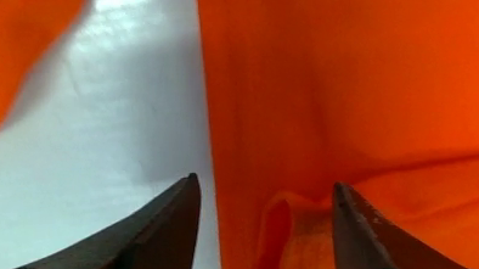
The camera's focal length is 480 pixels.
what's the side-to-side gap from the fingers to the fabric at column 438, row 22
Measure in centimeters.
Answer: right by 6.3
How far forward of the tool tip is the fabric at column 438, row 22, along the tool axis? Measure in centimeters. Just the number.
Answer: 6.5
